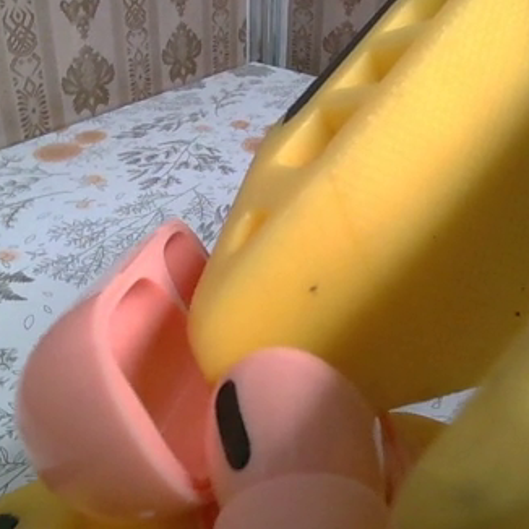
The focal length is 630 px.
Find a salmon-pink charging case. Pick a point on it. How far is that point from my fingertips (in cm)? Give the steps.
Where the fingertips would meet: at (314, 440), depth ≈ 9.4 cm
Salmon-pink charging case: at (114, 390), depth ≈ 5.0 cm
Forward = object depth - fingertip depth = 5.0 - 9.4 = -4.4 cm
Right of the fingertips ≈ -1.7 cm
Down from the fingertips ≈ -2.0 cm
Distance = sqrt(forward^2 + right^2 + down^2) = sqrt((-4.4)^2 + (-1.7)^2 + (-2.0)^2) = 5.1 cm
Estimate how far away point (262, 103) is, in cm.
69.0
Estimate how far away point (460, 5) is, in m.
0.071
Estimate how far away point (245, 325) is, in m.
0.062
